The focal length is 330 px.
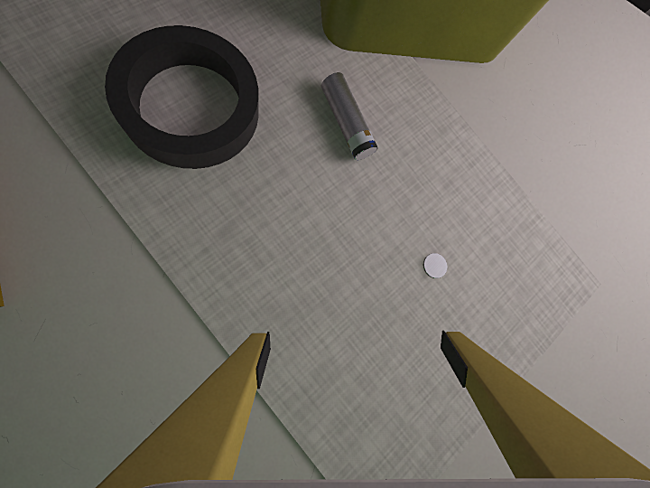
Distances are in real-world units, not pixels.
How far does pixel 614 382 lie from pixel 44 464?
1.430 ft

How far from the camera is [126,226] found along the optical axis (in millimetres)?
235

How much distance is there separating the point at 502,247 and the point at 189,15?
335 mm

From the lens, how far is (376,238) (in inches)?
10.56

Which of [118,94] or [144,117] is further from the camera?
[144,117]

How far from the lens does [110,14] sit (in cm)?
26.1

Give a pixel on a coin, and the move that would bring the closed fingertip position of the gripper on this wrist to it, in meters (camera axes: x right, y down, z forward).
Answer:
[435, 266], offset (0.081, -0.016, 0.153)

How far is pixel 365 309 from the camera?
255 millimetres

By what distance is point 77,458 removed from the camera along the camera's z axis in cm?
20.3

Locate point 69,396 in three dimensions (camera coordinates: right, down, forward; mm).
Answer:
(-163, 97, 209)

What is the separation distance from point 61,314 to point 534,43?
496 mm

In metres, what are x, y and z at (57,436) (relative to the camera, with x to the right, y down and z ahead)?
(-0.167, 0.120, 0.203)

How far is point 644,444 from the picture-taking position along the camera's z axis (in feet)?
0.925

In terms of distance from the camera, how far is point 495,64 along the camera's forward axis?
333mm

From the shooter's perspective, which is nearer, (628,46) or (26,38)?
(26,38)

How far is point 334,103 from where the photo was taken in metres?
0.268

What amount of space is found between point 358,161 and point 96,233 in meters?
0.207

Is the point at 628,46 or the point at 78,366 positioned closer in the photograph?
the point at 78,366

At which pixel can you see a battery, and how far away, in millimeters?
(348, 116), 263 millimeters
